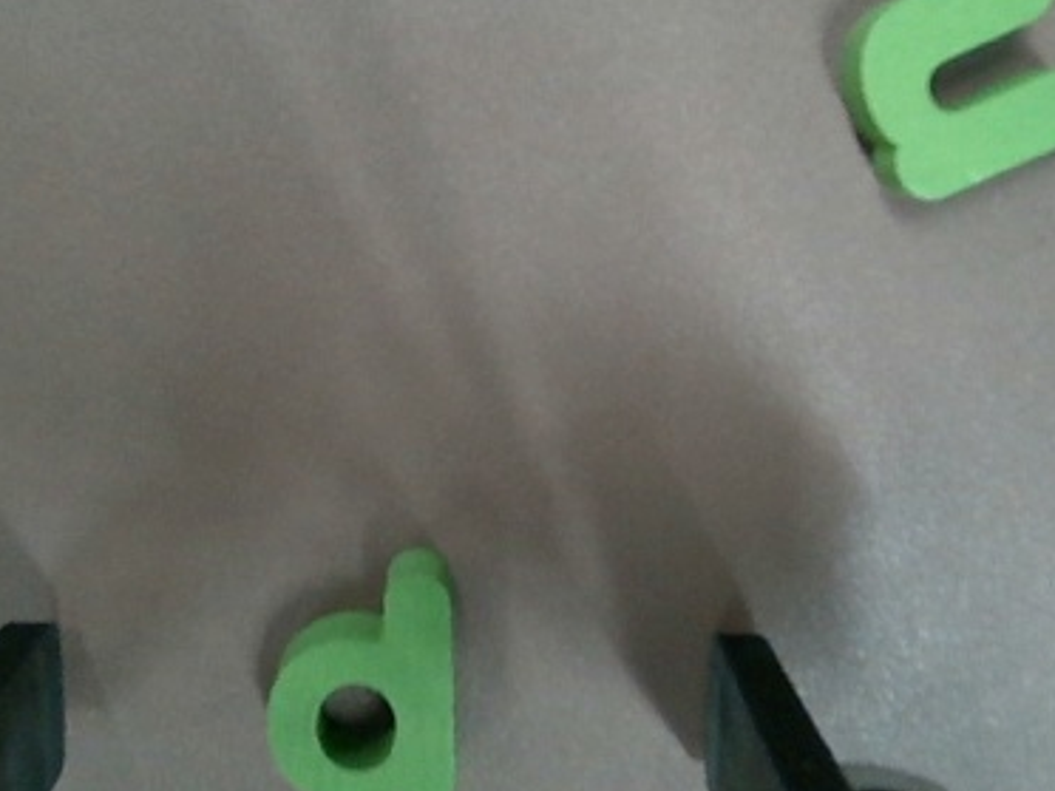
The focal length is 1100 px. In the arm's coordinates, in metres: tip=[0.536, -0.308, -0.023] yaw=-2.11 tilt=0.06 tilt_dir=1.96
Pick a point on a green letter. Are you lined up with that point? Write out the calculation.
Green letter: at (401, 653)
Spot straight below the gripper: (388, 685)
Offset right in the image ≈ 0.004 m
Offset up in the image ≈ 0.016 m
Image right, in the arm's axes = (cos(yaw), sin(yaw)) = (cos(-2.11), sin(-2.11)) = (-0.513, -0.858)
Image up, in the arm's axes = (-sin(yaw), cos(yaw)) = (0.858, -0.513)
Move = offset right × image right + offset up × image up = 0.004 × (-0.513, -0.858) + 0.016 × (0.858, -0.513) = (0.012, -0.012) m
New position = tip + move = (0.536, -0.308) + (0.012, -0.012) = (0.548, -0.320) m
Distance to move = √(0.012² + (-0.012)²) = 0.017 m
Lined up (within 0.02 m)? 0.017 < 0.02, so yes
